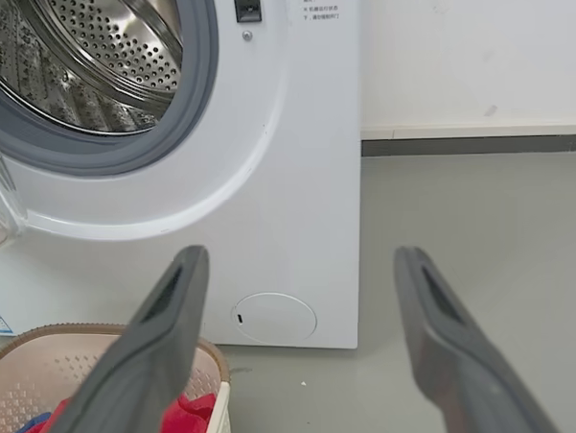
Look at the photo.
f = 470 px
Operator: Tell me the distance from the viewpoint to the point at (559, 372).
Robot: The point at (559, 372) sits about 639 mm away.
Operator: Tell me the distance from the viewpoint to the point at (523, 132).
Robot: The point at (523, 132) sits about 1056 mm away.
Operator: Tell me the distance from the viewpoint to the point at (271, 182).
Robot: The point at (271, 182) sits about 502 mm away.
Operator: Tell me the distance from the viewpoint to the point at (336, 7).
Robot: The point at (336, 7) sits about 389 mm away.
